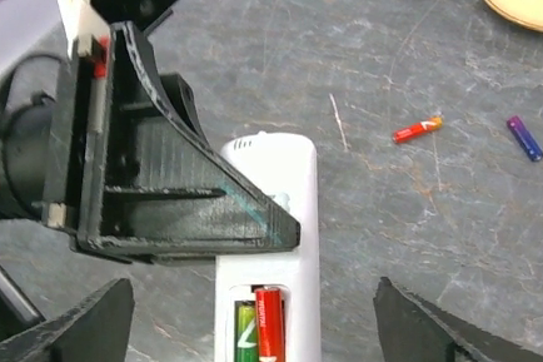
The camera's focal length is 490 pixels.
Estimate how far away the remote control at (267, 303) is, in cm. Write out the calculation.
Physical size ~ 4.4 cm
Edges: (214, 303), (319, 303)
Apparent size = 319 - 214 = 105 px
Depth = focal length * physical size / apparent size = 490 * 4.4 / 105 = 20.5 cm
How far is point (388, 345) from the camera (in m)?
0.134
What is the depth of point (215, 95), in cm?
50.0
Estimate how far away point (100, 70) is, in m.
0.217
